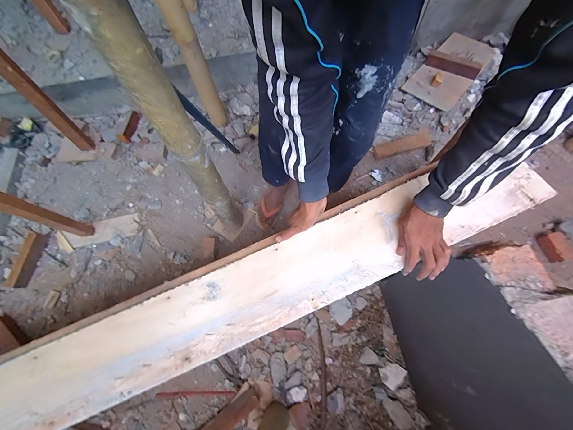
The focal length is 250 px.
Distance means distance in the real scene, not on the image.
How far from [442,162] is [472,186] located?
59 millimetres

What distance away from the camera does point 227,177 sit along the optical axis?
1.090 meters

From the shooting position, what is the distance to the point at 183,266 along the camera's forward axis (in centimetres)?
94.6

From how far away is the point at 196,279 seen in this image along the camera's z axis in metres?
0.496

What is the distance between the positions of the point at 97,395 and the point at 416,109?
4.618ft

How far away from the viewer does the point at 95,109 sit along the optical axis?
1.129 metres

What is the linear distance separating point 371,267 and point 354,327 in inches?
19.17

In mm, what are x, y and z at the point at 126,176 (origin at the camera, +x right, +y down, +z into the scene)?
(-684, -163, 1062)

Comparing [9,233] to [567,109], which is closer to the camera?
[567,109]

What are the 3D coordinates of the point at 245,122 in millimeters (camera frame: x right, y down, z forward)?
(-197, -441, 1191)

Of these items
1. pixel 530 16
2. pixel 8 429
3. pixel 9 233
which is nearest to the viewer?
pixel 530 16

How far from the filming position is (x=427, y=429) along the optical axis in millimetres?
738

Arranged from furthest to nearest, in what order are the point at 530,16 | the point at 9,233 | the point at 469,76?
the point at 469,76, the point at 9,233, the point at 530,16

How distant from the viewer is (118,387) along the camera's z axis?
0.424 metres

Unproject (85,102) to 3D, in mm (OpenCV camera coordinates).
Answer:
(-895, -501, 1104)

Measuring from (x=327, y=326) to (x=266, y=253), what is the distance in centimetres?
50.8

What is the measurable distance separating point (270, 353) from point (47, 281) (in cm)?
84.0

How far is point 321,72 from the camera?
0.338 meters

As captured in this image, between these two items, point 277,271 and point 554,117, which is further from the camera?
point 277,271

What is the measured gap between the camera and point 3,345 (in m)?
0.782

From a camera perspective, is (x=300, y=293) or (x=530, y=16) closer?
(x=530, y=16)

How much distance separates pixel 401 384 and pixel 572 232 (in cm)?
79.8

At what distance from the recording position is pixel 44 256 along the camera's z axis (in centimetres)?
91.6
